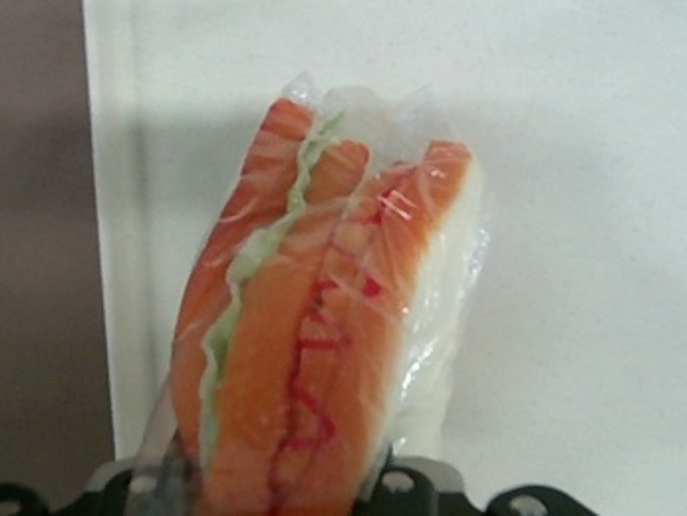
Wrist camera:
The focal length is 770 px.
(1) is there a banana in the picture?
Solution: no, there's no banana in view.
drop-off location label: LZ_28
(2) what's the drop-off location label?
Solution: the drop-off location label is LZ_28.
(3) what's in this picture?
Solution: a gripper is at the bottom edge near some plastic-wrapped filled bread rolls, one with something green and another with red sauce, over a white surface.
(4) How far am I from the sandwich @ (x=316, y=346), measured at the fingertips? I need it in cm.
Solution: 3.4 centimeters away.
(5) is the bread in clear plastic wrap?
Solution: yes, it's wrapped in clear plastic.
